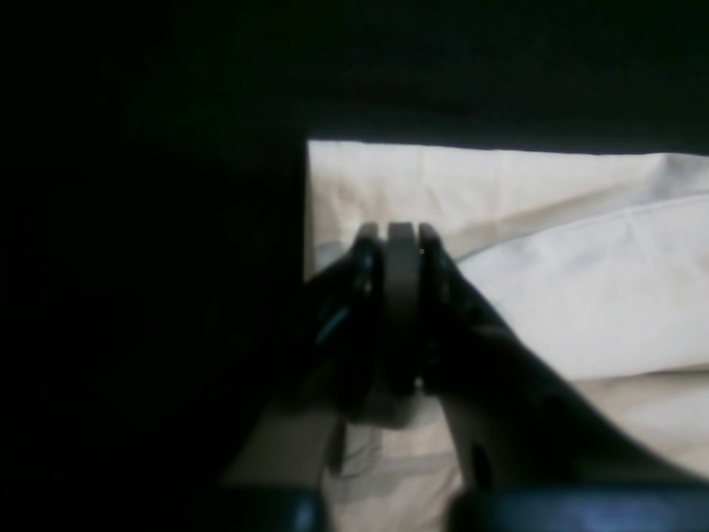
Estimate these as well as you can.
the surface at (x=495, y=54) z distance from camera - 14.0 centimetres
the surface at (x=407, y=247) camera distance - 10.3 centimetres
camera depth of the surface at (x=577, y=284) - 14.3 centimetres
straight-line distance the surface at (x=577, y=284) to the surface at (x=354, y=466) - 10.7 centimetres
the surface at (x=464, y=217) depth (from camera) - 14.3 centimetres
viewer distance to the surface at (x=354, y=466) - 15.1 centimetres
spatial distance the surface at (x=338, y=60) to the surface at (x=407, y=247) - 7.8 centimetres
